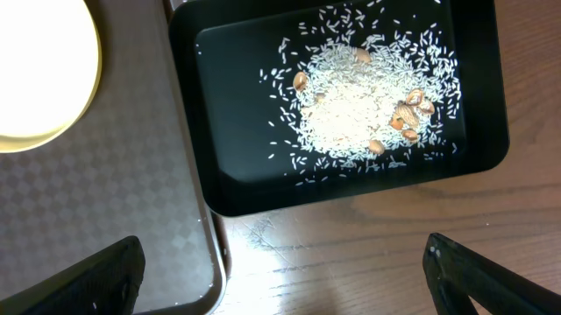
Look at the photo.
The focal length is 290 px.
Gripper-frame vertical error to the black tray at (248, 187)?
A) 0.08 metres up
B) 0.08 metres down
B) 0.08 metres down
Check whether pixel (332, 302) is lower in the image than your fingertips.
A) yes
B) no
A) yes
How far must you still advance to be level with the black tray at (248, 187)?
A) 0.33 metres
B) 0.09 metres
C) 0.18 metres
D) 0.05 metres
C) 0.18 metres
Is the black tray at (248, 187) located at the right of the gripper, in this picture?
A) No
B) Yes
A) No
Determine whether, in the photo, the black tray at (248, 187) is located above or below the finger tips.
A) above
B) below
A) above
